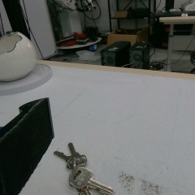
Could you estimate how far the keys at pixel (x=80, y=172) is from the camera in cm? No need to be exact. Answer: 21 centimetres
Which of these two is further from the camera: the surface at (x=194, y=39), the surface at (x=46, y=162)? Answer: the surface at (x=194, y=39)
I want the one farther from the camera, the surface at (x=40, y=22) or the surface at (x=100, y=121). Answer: the surface at (x=40, y=22)
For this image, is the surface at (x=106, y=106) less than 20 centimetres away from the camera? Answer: no
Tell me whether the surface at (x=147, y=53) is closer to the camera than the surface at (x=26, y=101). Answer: no
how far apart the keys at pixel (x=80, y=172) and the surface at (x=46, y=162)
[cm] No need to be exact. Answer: 5 centimetres
